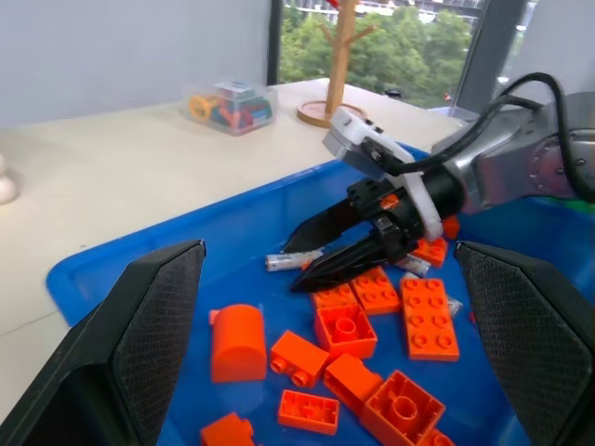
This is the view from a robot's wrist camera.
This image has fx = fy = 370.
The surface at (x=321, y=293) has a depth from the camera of 266 millimetres.
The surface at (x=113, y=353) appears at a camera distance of 57 millimetres.
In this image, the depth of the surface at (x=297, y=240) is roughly 306 millimetres.
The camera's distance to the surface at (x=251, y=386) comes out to 215 millimetres.
